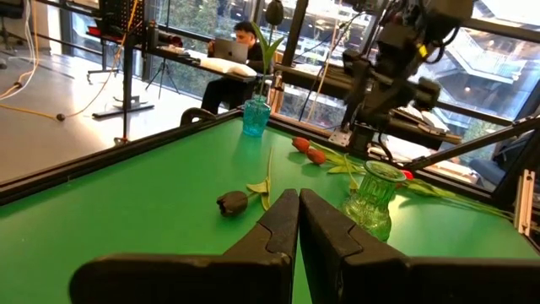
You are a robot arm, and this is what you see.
Would the horizontal pixel coordinate of the centre be smaller than that of the green vase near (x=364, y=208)?
(A) no
(B) yes
(B)
To slide the green vase to the nearest side edge of the photo, which way should it move, left or right?
(A) left
(B) right
(B)
